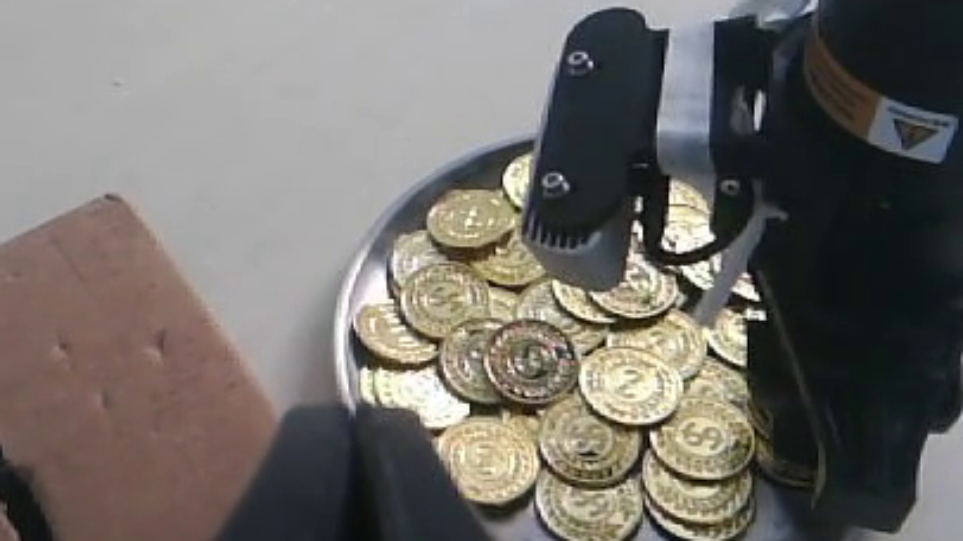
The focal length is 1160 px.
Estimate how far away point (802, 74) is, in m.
0.302
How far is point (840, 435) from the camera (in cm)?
32.9
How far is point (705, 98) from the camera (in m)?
0.326
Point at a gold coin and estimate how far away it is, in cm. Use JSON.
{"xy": [632, 387], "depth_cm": 41.0}
